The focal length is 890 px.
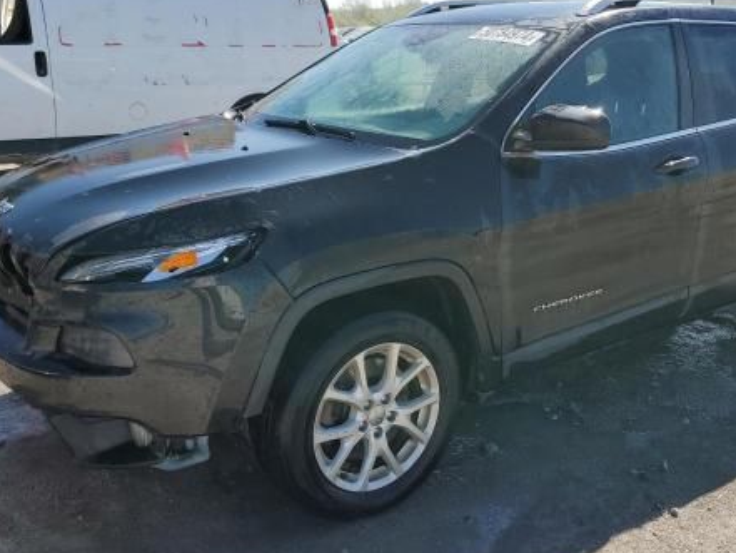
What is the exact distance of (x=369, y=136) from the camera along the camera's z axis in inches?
132

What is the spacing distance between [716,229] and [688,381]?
33.4 inches

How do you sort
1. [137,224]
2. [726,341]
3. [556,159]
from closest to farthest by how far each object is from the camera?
[137,224] → [556,159] → [726,341]

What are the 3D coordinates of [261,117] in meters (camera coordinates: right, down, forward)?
(-0.47, -0.70, 3.98)

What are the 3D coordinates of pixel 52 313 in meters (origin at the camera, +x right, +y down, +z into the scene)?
(-0.94, 0.11, 2.75)

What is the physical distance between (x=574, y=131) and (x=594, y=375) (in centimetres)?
167

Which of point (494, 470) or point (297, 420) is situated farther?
point (494, 470)

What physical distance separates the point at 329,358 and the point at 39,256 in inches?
37.3

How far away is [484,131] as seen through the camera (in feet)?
10.6

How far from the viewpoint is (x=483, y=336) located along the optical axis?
3256mm

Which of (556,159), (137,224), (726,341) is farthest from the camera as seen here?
(726,341)

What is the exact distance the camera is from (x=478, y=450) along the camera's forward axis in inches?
145

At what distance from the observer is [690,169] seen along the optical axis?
147 inches

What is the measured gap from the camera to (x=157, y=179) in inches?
119

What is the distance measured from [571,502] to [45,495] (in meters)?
1.93

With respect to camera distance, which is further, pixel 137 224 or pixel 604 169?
pixel 604 169

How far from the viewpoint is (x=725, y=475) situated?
3.49 metres

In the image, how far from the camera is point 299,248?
2.78 m

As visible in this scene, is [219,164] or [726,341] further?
[726,341]

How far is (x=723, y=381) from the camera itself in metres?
4.34

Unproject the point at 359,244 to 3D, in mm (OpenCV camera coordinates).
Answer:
(-26, -103, 2884)

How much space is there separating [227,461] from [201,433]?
80cm

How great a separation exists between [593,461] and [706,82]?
5.76ft
